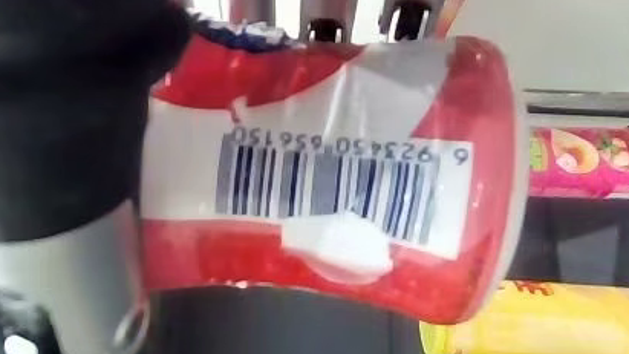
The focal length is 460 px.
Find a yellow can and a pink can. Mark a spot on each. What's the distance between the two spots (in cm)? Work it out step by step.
Yellow can: pixel (563, 324), depth ≈ 33.2 cm
Pink can: pixel (576, 163), depth ≈ 35.6 cm
Offset in the image plane ≈ 11.7 cm
Depth offset = 35.6 - 33.2 = 2.4 cm
Total distance = √(offset in the image plane² + depth offset²) = √(11.7² + 2.4²) = 11.9 cm
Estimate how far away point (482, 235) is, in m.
0.085
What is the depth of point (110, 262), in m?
0.075
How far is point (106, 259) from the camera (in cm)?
7.5
